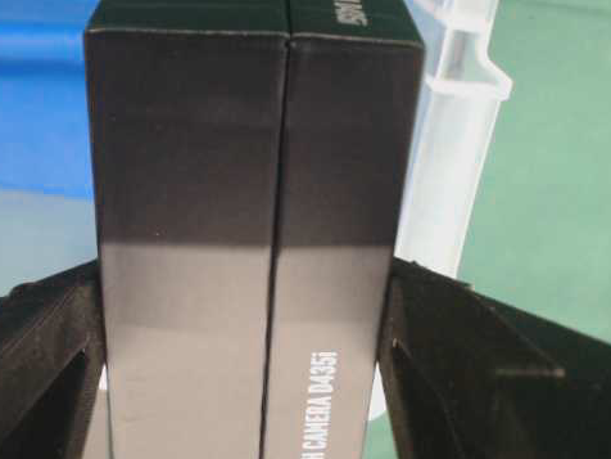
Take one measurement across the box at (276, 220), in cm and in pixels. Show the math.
Actual size ≈ 4.5 cm
Edges: (96, 220), (398, 220)
Apparent size = 398 − 96 = 302 px
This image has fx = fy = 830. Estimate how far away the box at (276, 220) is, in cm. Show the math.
Distance = focal length × actual size ÷ apparent size = 830 × 4.5 ÷ 302 = 12.4 cm
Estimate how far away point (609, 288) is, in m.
0.475
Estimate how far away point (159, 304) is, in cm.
13.2
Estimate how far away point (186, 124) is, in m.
0.113
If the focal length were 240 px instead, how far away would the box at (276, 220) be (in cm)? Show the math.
Distance = focal length × actual size ÷ apparent size = 240 × 4.5 ÷ 302 = 3.6 cm
